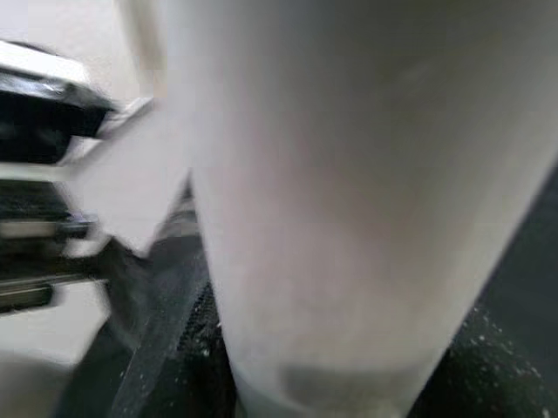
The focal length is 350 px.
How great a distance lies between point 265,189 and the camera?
52 millimetres

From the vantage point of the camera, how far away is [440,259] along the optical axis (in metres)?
0.055

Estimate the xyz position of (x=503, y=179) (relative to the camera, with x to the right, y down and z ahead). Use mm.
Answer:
(31, -3, 49)

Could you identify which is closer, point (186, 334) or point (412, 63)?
point (412, 63)

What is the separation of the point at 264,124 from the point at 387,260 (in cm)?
2.8

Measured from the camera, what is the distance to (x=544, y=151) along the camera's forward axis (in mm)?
48

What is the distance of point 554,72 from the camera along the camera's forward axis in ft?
0.130

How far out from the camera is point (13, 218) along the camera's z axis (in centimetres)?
13.0

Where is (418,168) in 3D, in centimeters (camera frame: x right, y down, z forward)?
(1.8, -0.5, 4.6)

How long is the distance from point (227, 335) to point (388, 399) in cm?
3.1

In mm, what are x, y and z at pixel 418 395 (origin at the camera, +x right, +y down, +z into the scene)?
(25, 34, 63)

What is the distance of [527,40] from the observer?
38 mm

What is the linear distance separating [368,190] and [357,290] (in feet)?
0.064

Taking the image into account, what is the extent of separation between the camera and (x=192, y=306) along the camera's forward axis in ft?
0.212

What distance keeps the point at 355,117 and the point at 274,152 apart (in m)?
0.012

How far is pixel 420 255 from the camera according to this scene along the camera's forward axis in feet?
0.177

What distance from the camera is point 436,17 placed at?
37 millimetres

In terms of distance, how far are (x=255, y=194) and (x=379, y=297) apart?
1.07 inches

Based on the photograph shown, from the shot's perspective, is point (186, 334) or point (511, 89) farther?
point (186, 334)

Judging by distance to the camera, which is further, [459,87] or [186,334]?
[186,334]
